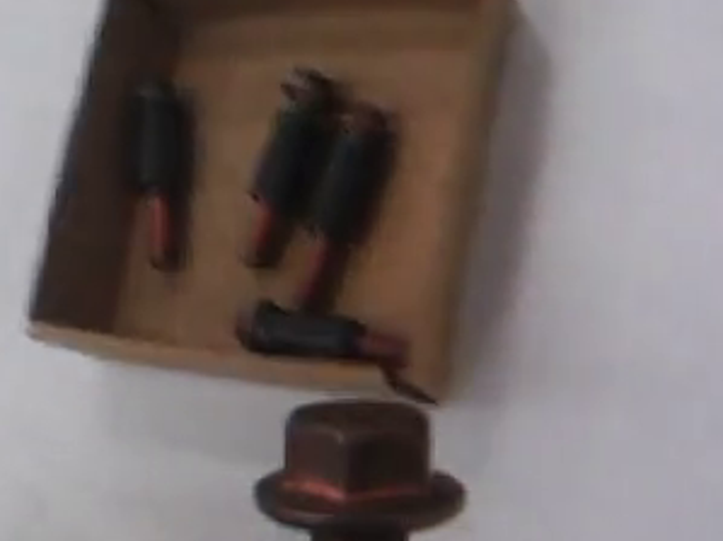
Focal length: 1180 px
Question: How far from point (446, 532) is point (494, 315)? Report lengths in inches. Just the number.
Answer: 2.9

Question: what is distance between point (666, 56) and point (90, 25)
Report lengths in inches. Just the number.
Answer: 10.2

Question: What is the Euclidean distance between point (356, 218) and point (255, 204)? Report lengths in inches. Just the number.
Answer: 2.0

